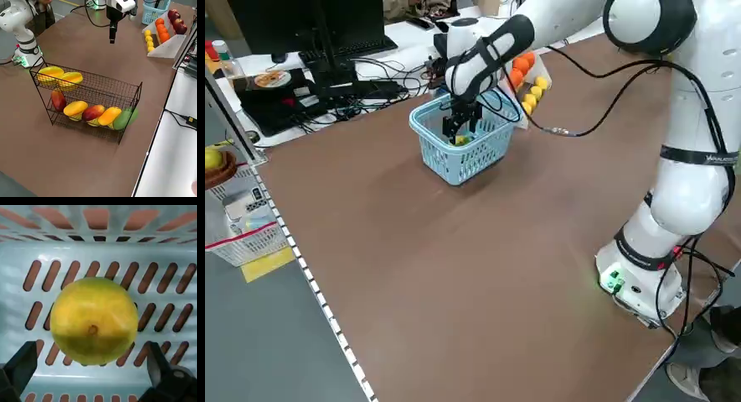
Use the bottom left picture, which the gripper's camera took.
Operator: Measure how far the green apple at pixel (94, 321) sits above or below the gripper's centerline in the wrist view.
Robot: Up 0.6 inches
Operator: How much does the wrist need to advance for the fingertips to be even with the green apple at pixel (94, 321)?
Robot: 0.5 inches
